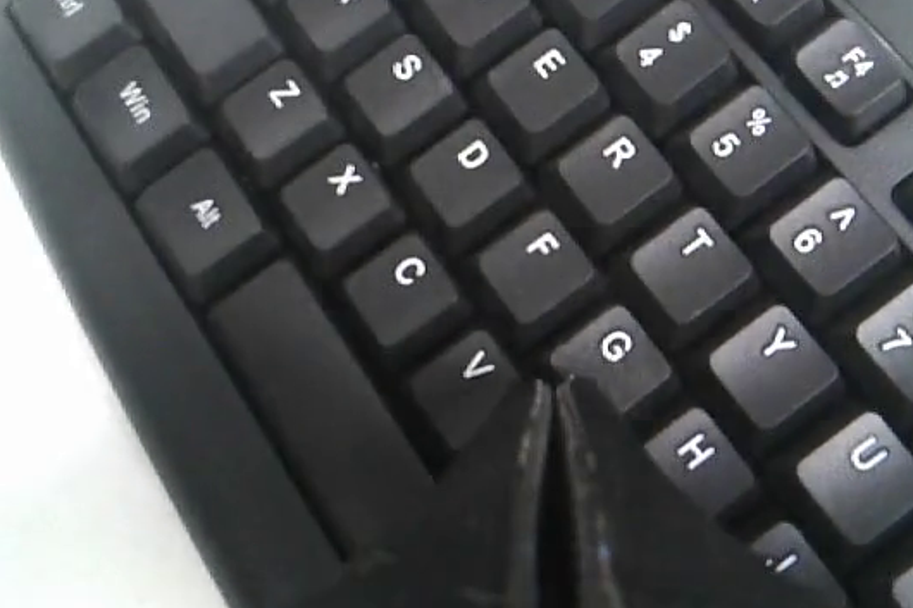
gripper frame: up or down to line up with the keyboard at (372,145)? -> Up.
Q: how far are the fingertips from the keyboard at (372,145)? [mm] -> About 62 mm.
